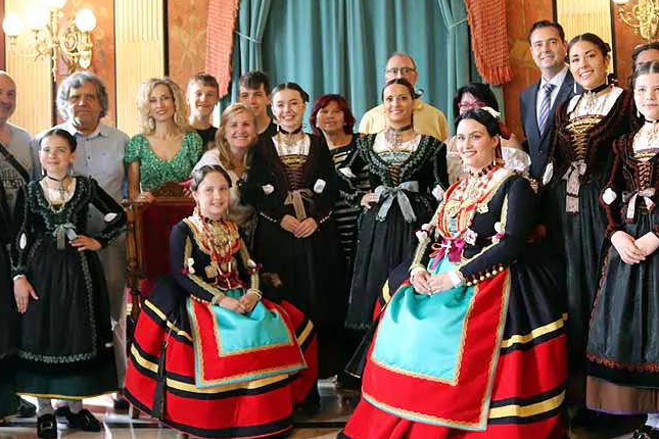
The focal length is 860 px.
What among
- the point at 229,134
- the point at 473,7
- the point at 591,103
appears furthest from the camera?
the point at 473,7

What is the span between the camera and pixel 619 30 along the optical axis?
699cm

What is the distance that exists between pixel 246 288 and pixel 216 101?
1.45 meters

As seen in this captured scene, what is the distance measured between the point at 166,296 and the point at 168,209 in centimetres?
66

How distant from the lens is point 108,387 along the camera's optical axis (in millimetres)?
3821

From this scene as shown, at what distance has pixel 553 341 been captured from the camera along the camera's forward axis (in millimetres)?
3182

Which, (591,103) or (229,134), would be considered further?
(229,134)

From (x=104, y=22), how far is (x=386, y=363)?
5.34 metres

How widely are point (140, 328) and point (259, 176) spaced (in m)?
0.88

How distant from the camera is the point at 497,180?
337 centimetres

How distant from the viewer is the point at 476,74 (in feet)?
23.2

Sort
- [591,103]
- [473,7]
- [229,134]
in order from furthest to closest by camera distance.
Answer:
[473,7] > [229,134] > [591,103]

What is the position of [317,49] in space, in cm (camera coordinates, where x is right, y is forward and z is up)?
(-10, 728, 144)

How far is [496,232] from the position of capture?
3.33 metres

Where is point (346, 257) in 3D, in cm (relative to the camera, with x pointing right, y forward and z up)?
(8, 415, -18)

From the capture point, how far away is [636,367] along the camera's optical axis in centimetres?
302

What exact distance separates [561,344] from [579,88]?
116 cm

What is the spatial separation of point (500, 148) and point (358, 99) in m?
3.28

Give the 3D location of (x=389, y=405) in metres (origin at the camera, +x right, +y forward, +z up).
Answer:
(0.22, 3.21, -0.69)

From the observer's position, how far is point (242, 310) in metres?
3.56

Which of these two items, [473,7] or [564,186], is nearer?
[564,186]

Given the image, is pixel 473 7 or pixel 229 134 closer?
pixel 229 134

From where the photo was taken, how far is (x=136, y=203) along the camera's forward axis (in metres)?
4.02
